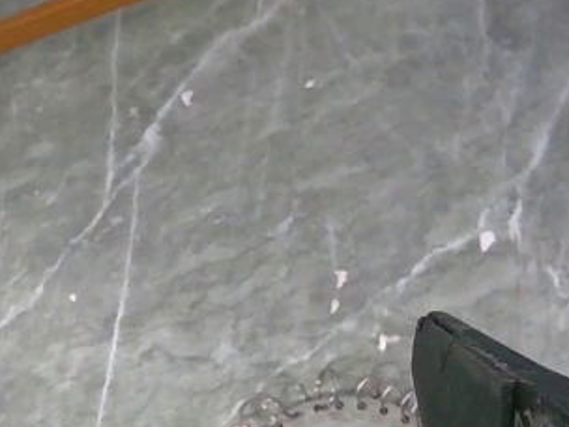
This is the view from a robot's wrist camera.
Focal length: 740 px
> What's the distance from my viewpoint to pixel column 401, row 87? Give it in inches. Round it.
Looking through the camera, pixel column 401, row 87 is about 17 inches away.
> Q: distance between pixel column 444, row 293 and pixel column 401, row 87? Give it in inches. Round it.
The estimated distance from pixel column 401, row 87 to pixel column 444, row 293 is 5 inches.
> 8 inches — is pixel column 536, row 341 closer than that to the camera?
no
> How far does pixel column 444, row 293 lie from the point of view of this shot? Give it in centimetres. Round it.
Pixel column 444, row 293 lies at roughly 39 centimetres from the camera.
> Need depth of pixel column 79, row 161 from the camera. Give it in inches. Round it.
The camera sees pixel column 79, row 161 at a depth of 18 inches.
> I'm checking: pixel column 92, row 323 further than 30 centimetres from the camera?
yes
